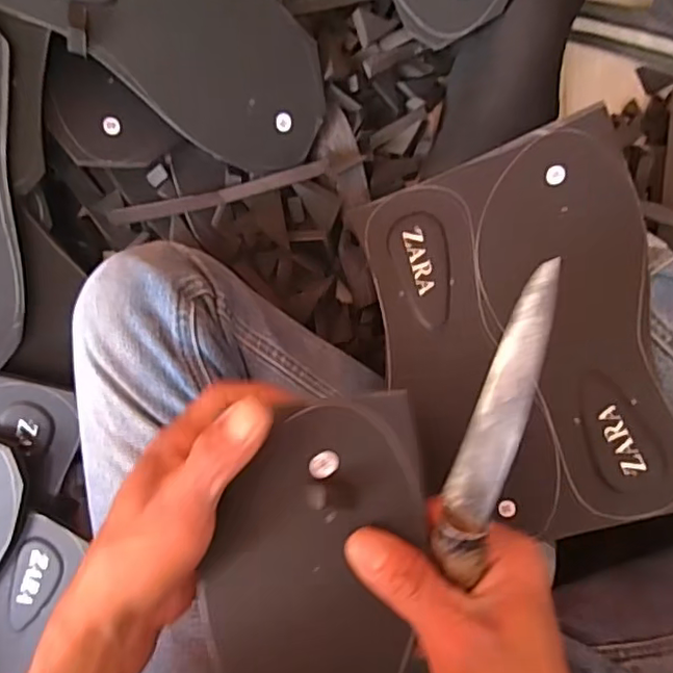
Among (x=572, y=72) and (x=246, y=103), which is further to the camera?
(x=572, y=72)

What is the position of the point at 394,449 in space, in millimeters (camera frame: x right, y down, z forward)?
(25, 51, 262)

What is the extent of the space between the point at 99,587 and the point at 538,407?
291mm

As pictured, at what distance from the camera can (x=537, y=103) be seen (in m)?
0.447

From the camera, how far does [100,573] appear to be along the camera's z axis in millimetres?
234

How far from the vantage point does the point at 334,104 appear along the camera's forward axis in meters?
0.448

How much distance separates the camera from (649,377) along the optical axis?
1.275 feet

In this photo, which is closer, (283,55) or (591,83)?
(283,55)

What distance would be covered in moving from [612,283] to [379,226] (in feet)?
0.511

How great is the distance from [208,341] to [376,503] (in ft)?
0.504

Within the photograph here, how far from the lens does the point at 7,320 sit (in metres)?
0.410

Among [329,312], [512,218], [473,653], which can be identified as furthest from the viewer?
[329,312]

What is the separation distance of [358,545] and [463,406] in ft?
0.607

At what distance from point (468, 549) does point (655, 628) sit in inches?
8.51

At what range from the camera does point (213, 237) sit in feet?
1.475

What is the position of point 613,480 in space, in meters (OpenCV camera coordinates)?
(0.175, 0.094, 0.386)

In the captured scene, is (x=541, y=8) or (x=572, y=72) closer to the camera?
(x=541, y=8)

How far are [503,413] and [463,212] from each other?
0.240 meters

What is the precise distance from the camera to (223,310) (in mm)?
378

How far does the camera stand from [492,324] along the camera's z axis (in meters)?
0.415

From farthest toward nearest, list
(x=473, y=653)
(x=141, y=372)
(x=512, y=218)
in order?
(x=512, y=218) > (x=141, y=372) > (x=473, y=653)

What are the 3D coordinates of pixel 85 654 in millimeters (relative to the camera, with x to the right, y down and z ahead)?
(-107, 136, 238)

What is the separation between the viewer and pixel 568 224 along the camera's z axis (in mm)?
406
